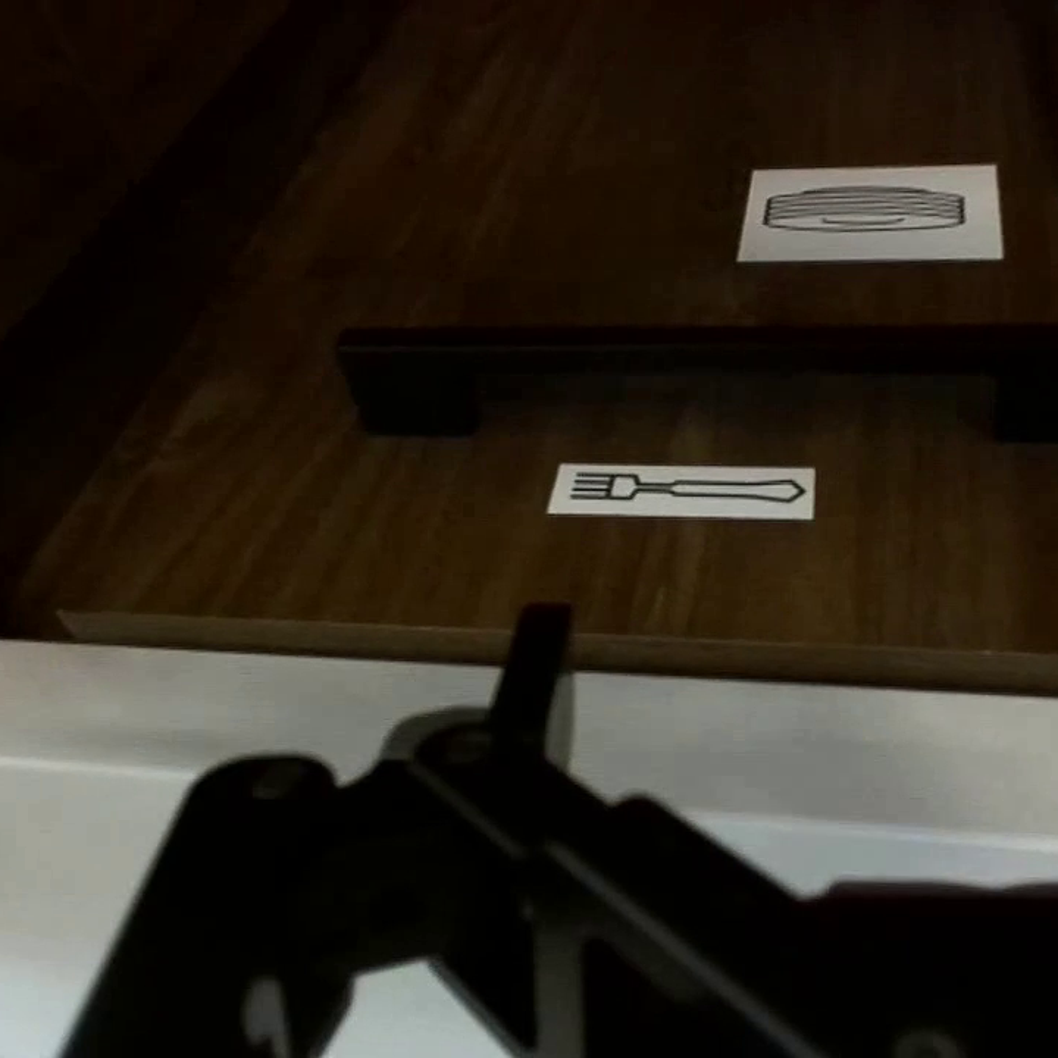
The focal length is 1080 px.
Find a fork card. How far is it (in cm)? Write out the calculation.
Position in the image: (681, 492)
Edge pixels: (553, 488), (815, 494)
Span in the image = √((815 − 553)² + (494 − 488)²) = 262 px
Physical span ≈ 7.2 cm
Distance from the camera = focal length × physical span ÷ span in the image = 1080 × 7.2 ÷ 262 = 29.7 cm
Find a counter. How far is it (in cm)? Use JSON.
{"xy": [826, 748], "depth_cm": 24.5}
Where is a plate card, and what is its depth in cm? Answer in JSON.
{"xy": [873, 218], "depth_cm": 38.9}
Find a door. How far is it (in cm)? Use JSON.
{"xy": [591, 178], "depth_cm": 43.2}
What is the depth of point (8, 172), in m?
0.32
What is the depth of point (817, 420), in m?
0.31
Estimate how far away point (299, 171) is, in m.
0.47
